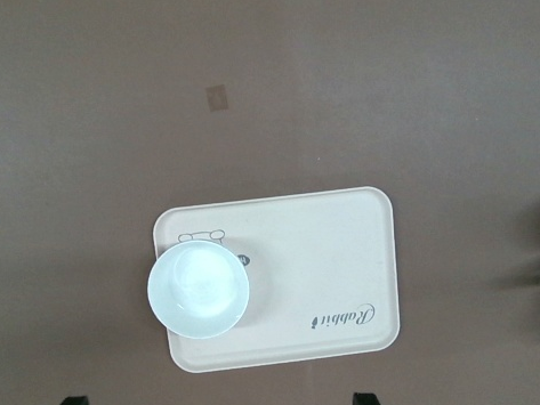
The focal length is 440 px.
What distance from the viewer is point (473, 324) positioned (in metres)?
0.603

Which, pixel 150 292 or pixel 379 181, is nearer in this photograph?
pixel 150 292

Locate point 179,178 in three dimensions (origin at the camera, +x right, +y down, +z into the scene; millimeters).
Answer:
(-114, -30, 559)

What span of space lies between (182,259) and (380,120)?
0.306 m

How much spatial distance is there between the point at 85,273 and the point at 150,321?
0.343ft

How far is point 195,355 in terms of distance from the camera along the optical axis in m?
0.574

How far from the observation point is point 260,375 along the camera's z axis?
584 millimetres

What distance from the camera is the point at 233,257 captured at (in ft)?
1.733

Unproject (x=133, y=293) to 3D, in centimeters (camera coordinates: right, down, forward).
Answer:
(-17.9, 11.9, 56.3)

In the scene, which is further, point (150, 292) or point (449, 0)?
point (449, 0)

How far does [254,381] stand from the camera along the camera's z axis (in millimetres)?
584

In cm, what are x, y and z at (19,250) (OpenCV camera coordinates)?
(-32.1, 6.1, 54.8)

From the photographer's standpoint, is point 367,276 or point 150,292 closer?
point 150,292

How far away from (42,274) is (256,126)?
1.096ft

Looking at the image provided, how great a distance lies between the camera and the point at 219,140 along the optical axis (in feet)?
1.836

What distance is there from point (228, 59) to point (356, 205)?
243 mm

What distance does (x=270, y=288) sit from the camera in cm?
57.6

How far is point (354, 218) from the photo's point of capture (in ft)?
1.896

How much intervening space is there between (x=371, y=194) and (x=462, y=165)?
0.125 m

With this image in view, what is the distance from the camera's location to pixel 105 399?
569mm

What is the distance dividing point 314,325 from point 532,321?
303 millimetres
